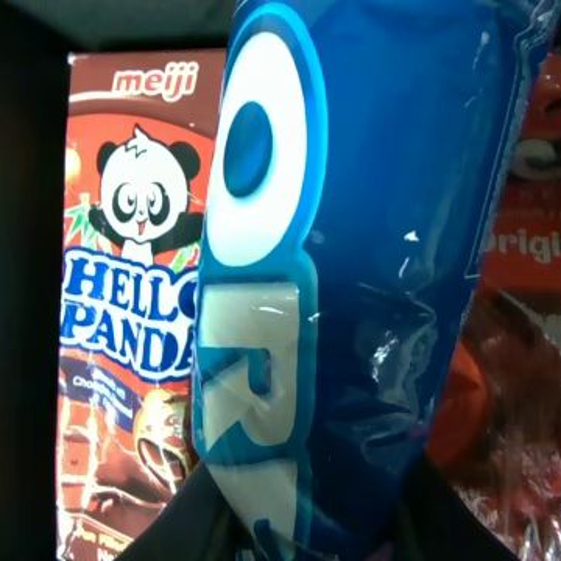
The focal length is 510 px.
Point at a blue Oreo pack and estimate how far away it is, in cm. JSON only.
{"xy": [377, 86], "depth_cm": 5.5}
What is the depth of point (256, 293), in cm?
6.1
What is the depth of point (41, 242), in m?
0.135
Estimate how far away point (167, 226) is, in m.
0.117
